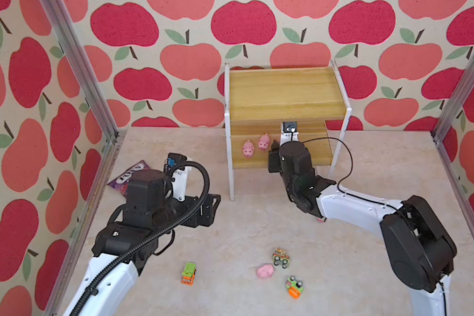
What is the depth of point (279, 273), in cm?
90.5
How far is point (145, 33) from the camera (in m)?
0.987
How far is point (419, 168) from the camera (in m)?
1.134
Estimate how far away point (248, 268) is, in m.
0.916
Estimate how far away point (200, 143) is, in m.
1.204
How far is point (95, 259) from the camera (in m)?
0.505
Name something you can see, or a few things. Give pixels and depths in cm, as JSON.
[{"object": "orange green toy car", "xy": [188, 275], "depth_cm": 87.8}, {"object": "yellow green toy car", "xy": [280, 257], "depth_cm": 90.3}, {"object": "orange toy car with eyes", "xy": [294, 287], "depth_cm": 86.0}, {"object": "purple candy bag", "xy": [121, 182], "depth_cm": 106.2}]
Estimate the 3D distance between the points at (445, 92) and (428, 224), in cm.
76.1
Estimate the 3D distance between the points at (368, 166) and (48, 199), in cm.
95.5
